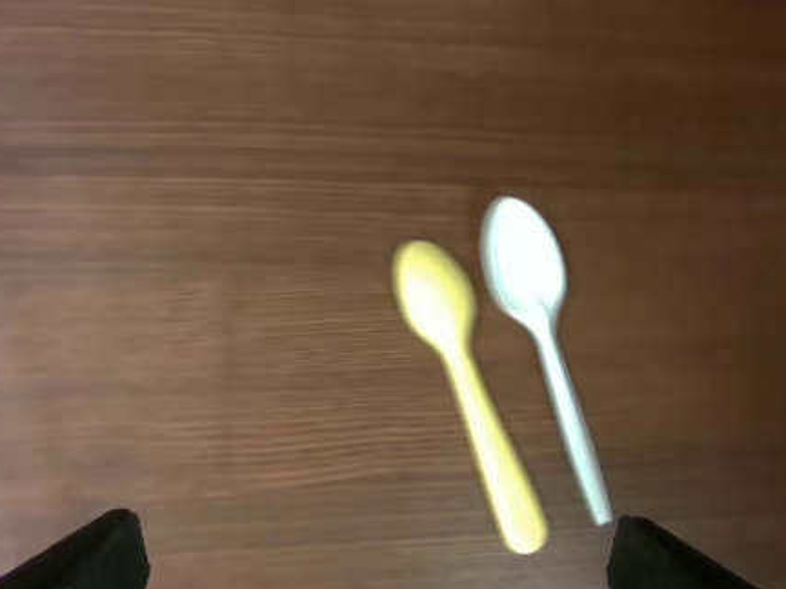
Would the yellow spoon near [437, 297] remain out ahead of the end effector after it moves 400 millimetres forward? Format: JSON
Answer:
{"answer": false}
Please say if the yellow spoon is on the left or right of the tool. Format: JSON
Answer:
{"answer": "right"}
